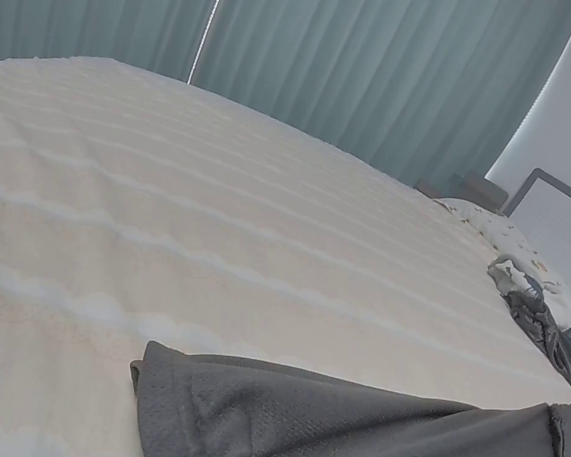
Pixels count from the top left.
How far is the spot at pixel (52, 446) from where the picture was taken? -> 7.2 centimeters.
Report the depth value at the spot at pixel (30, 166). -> 21.1 centimeters.
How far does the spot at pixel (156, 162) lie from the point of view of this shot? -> 32.8 centimeters.
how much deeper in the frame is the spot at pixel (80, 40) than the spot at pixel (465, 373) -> 95.2 centimeters.
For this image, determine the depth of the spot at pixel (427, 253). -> 56.7 centimeters.
